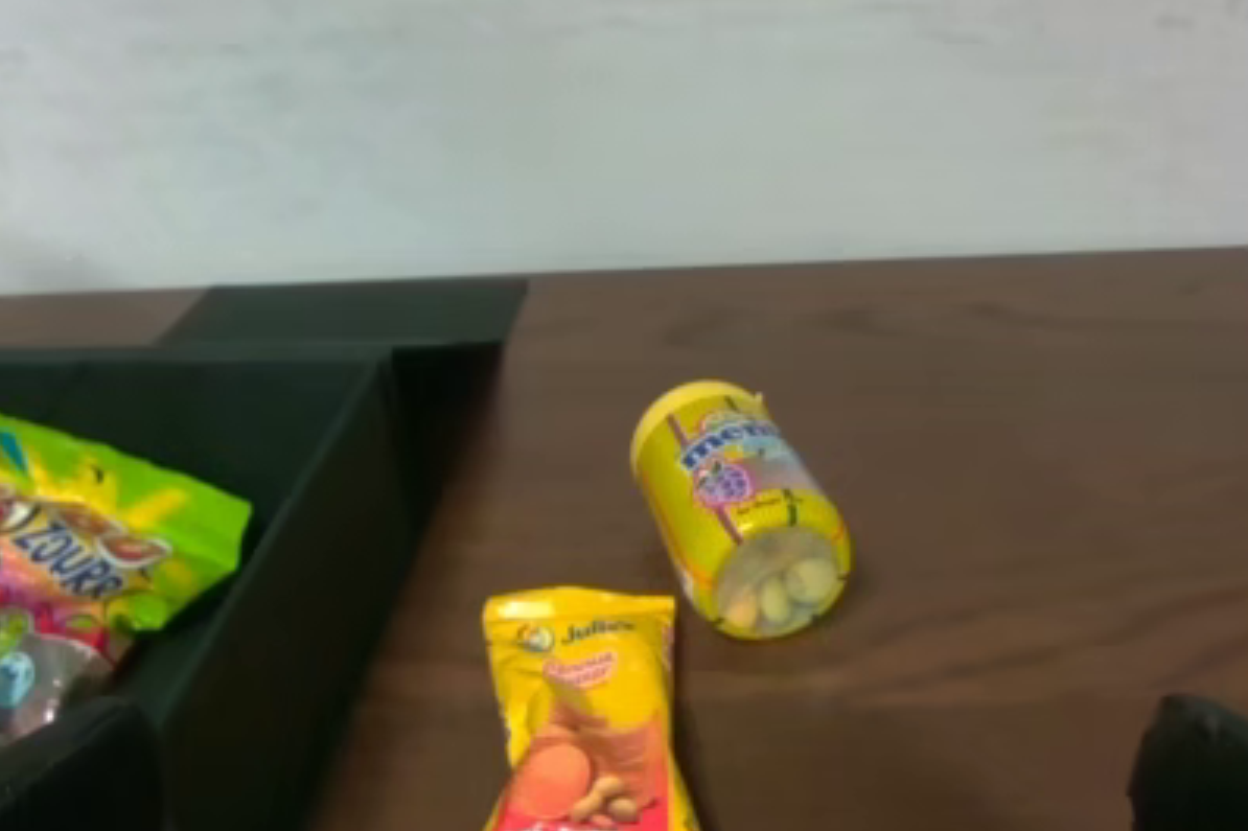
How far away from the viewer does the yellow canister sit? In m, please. 0.311
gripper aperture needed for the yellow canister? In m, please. 0.053
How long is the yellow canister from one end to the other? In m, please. 0.095
